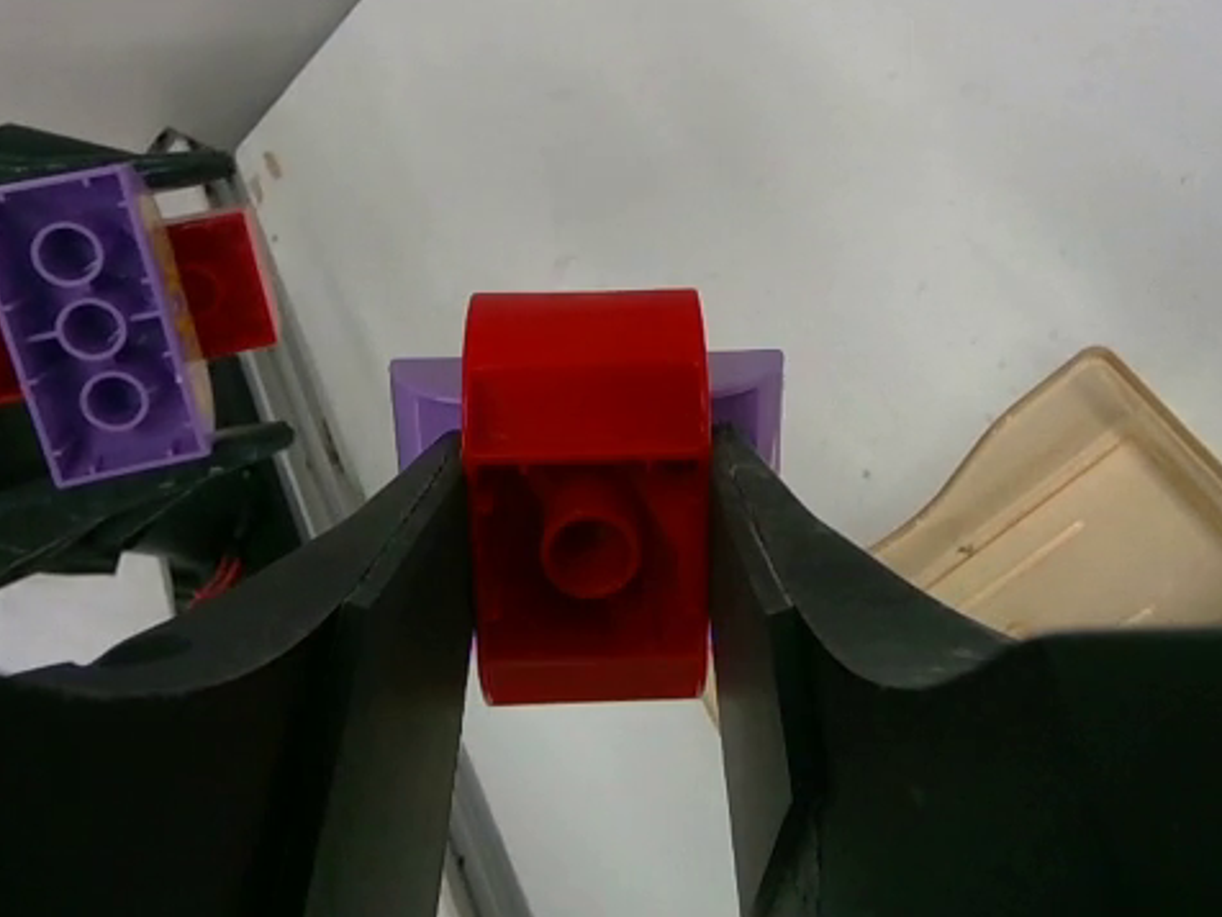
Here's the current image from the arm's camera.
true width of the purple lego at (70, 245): 34 mm
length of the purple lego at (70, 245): 62 mm
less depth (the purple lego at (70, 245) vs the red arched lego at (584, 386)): the red arched lego
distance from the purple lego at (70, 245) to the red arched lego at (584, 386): 129 mm
